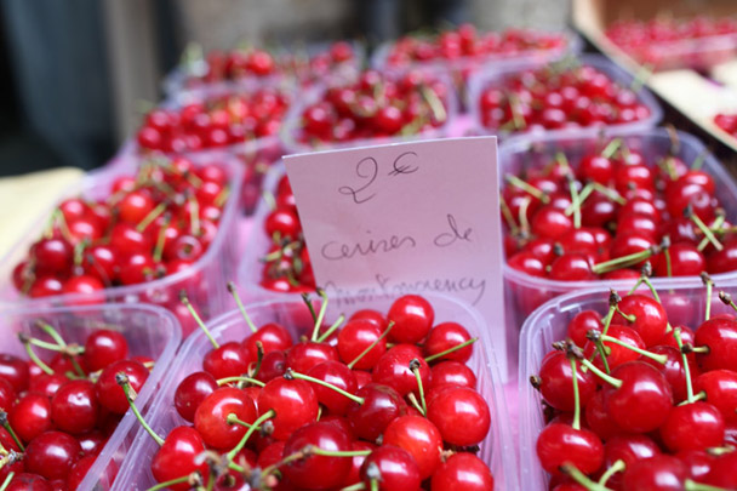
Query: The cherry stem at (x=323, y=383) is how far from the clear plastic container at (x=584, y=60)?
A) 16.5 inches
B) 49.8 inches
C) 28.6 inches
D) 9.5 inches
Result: A) 16.5 inches
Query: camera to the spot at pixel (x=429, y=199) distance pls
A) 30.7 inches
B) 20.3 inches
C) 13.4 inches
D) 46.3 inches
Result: C) 13.4 inches
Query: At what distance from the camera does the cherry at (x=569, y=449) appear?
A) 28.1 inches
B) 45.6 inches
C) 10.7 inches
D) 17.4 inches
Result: C) 10.7 inches
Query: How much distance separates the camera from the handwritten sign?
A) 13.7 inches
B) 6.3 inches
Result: A) 13.7 inches
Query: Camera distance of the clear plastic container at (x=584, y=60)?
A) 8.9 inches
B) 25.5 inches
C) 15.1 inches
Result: B) 25.5 inches
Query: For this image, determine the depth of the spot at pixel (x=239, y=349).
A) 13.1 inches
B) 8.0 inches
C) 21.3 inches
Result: A) 13.1 inches
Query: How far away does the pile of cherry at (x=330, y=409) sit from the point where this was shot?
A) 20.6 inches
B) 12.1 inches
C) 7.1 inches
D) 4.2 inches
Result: B) 12.1 inches
